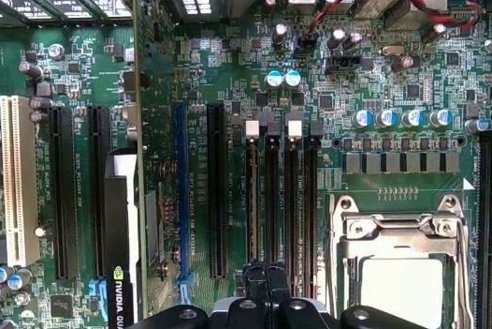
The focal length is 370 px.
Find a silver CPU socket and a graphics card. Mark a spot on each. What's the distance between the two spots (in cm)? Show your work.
Silver CPU socket: at (403, 266), depth ~ 19.3 cm
Graphics card: at (123, 262), depth ~ 12.8 cm
Gap in the image plane ~ 12.9 cm
Depth gap = 19.3 - 12.8 = 6.5 cm
Distance = sqrt(gap in the image plane**2 + depth gap**2) = sqrt(12.9**2 + 6.5**2) = 14.4 cm
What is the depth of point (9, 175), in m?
0.18
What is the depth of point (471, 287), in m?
0.20
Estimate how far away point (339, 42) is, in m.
0.19
